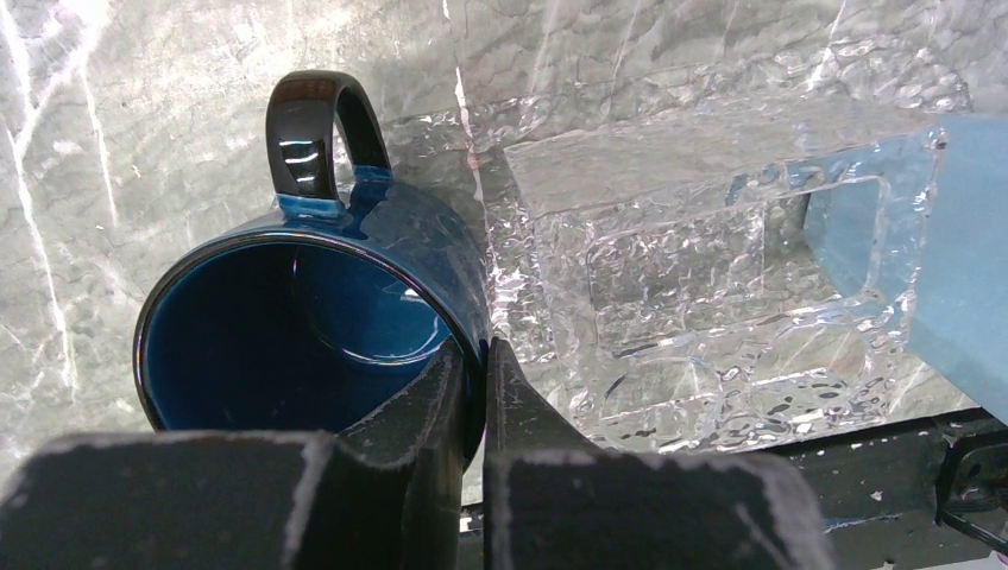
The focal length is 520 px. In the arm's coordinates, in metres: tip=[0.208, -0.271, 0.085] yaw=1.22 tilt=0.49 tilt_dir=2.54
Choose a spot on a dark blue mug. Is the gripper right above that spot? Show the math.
Dark blue mug: at (302, 314)
Where the gripper would land: (465, 259)
Offset right in the image ≈ -0.059 m
Offset up in the image ≈ -0.005 m
Image right, in the arm's axes = (cos(yaw), sin(yaw)) = (cos(1.22), sin(1.22)) = (0.344, 0.939)
Image up, in the arm's axes = (-sin(yaw), cos(yaw)) = (-0.939, 0.344)
Move = offset right × image right + offset up × image up = -0.059 × (0.344, 0.939) + (-0.005) × (-0.939, 0.344) = (-0.016, -0.057) m
Target = tip + move = (0.208, -0.271) + (-0.016, -0.057) = (0.192, -0.328) m
Length of the move = √((-0.016)² + (-0.057)²) = 0.059 m
Lined up (within 0.02 m)? 0.059 ≥ 0.02, so no
